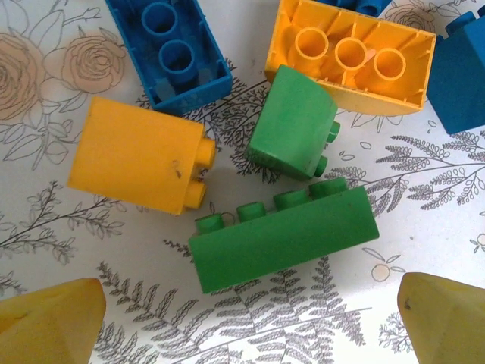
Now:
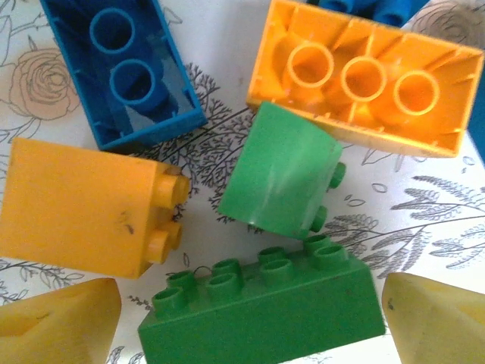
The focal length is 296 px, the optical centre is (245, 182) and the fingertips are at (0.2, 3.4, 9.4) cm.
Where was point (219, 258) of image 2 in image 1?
[239, 204]
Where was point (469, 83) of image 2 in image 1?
[427, 56]
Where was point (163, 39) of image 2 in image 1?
[200, 24]
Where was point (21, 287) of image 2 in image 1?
[69, 235]
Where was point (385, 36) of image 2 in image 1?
[365, 22]
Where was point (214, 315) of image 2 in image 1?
[248, 225]
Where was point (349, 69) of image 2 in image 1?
[340, 47]
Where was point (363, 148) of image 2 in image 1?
[352, 113]
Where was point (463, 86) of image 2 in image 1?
[423, 59]
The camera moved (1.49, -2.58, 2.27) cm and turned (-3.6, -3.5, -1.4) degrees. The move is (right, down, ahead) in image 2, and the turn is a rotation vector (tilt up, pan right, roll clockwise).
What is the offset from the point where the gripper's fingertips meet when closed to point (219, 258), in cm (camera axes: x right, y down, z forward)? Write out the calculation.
Match in image 1: (239, 204)
Lens distortion: small
Corrected for the turn = (239, 204) rotated by (3.6, 3.5, 1.4) degrees = (257, 185)
Shift in y = 185 − 258 = -73 px
Pixels from centre = 185 − 182 = 3 px
Depth = (focal length × move down − pixels from centre × move ahead) / shift = (296 × (-2.58) − 3 × 2.27) / (-73) = (-763.68 − 6.81) / (-73) = -770.49 / (-73) = 10.6 cm
Right of the camera = (x − centre x) × depth / focal length = (219 − 245) × 10.6 / 296 = -0.9 cm
Down from the camera = (y − centre y) × depth / focal length = (258 − 182) × 10.6 / 296 = 2.7 cm
From the fingertips = (right, down, depth) − fingertips = (-0.9, 2.7, 10.6) − (0.2, 3.4, 9.4) = (-1.1, -0.7, 1.2) cm
Between the fingers? maybe
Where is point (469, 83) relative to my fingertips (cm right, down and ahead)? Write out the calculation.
Match in image 1: (427, 56)
Lens distortion: small
Corrected for the turn = (427, 56) rotated by (3.6, 3.5, 1.4) degrees = (462, 33)
Shift in y = 33 − 83 = -50 px
Pixels from centre = 33 − 182 = -149 px
Depth = (focal length × move down − pixels from centre × move ahead) / shift = (296 × (-2.58) − (-149) × 2.27) / (-50) = (-763.68 − (-338.23)) / (-50) = -425.45 / (-50) = 8.5 cm
Right of the camera = (x − centre x) × depth / focal length = (469 − 245) × 8.5 / 296 = 6.4 cm
Down from the camera = (y − centre y) × depth / focal length = (83 − 182) × 8.5 / 296 = -2.8 cm
From the fingertips = (right, down, depth) − fingertips = (6.4, -2.8, 8.5) − (0.2, 3.4, 9.4) = (6.2, -6.2, -0.9) cm
Between the fingers? no
